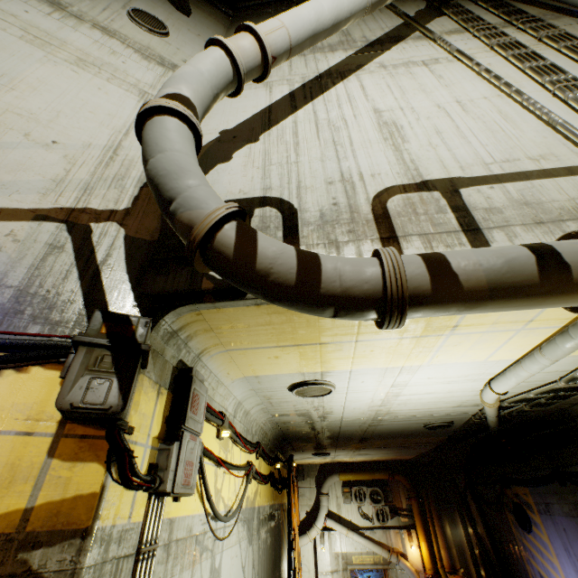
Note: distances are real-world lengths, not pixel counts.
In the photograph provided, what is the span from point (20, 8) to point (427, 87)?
664 cm

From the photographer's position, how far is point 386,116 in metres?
4.57

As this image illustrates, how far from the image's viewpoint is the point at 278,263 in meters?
2.16

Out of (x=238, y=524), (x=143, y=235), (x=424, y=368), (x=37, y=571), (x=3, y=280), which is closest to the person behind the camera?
(x=37, y=571)

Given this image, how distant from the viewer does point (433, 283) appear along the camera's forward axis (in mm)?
2039

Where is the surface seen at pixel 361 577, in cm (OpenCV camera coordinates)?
(581, 2307, 2311)

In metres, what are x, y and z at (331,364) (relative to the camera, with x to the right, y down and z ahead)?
(0.66, 1.16, 4.46)

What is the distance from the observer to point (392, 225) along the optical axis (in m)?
3.17

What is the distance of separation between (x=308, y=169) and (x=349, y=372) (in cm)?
321

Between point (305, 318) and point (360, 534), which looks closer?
point (305, 318)

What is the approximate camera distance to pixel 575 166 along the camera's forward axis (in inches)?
134

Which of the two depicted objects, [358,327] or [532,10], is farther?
[532,10]

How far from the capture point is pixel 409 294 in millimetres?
2053

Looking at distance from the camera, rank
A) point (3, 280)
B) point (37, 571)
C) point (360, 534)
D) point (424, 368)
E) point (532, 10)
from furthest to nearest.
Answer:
point (360, 534) > point (532, 10) > point (424, 368) > point (3, 280) > point (37, 571)

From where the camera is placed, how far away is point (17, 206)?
9.38ft

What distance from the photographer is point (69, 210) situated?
3.10 metres

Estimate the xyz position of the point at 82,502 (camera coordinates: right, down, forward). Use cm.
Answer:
(-143, 148, 201)

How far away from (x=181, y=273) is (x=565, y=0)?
9504mm

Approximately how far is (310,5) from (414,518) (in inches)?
806

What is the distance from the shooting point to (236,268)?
7.30 ft

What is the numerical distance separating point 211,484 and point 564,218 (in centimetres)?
535

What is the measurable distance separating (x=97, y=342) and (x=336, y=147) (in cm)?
383

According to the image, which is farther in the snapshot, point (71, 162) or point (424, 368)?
point (424, 368)
